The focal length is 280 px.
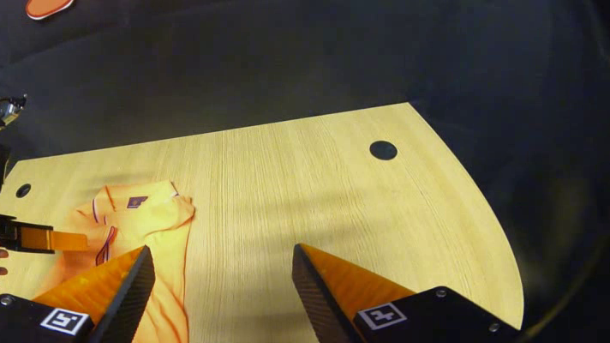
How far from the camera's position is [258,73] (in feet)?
1.492

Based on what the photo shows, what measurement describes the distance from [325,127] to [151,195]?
0.365 m

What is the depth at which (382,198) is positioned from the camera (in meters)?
0.418

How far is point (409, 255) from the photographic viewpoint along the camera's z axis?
1.099ft

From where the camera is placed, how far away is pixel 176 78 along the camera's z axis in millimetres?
422

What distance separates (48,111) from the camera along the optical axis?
39.1 centimetres

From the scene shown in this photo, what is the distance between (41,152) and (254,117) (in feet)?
1.933

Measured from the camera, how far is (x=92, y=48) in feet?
1.041

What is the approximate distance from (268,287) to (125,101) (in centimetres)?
45.8

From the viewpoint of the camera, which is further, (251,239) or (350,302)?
(251,239)

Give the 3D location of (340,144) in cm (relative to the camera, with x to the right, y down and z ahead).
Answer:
(6.8, -5.5, 51.5)

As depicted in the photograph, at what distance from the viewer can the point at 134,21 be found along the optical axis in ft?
1.005

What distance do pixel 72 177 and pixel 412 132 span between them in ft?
2.407

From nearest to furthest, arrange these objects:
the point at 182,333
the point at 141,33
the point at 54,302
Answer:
the point at 54,302
the point at 182,333
the point at 141,33

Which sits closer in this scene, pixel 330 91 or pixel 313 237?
pixel 313 237

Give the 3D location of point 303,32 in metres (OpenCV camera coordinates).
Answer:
(0.013, -0.253, 0.400)

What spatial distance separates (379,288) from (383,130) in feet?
1.541

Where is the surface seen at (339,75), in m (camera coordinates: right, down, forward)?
(0.075, -0.199, 0.495)

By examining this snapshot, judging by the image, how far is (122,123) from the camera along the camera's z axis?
475 mm

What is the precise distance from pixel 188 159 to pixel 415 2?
0.548 meters

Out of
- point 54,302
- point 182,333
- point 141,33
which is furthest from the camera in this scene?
point 141,33

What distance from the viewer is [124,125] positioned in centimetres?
48.3
